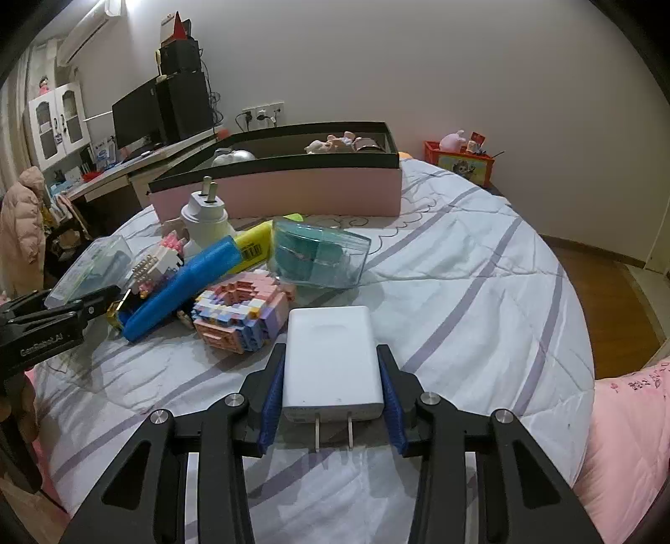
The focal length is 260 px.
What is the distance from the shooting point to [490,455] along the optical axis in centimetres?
5.3

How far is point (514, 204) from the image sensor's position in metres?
1.23

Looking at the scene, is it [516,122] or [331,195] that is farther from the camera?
[516,122]

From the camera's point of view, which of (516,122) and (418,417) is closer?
(418,417)

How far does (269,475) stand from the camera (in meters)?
0.08

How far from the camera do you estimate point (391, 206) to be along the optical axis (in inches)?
8.52

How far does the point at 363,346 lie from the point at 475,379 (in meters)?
0.06

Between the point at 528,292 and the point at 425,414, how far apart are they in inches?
5.18

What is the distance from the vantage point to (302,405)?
0.09m

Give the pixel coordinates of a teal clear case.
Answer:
(318, 260)

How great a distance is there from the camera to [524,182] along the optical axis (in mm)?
1114

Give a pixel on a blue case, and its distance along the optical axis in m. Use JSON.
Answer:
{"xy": [184, 285], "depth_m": 0.135}

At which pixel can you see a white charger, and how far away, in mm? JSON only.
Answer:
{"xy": [330, 359], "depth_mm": 100}

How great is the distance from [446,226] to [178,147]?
45.98 inches

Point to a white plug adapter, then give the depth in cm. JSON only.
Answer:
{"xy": [205, 213], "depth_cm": 16.3}

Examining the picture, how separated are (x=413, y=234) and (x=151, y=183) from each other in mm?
285

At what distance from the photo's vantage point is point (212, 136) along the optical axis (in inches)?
43.19

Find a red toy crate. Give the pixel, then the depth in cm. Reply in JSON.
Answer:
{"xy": [461, 162], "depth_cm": 97.6}

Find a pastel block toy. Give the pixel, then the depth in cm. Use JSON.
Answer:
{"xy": [243, 314], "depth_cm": 11.7}

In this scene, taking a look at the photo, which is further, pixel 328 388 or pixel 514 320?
pixel 514 320

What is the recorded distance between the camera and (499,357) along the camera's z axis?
0.356 ft

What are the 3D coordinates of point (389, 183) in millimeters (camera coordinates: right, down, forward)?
(50, -87, 202)

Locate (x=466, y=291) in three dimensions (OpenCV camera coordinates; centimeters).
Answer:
(8.5, 0.3, 14.5)
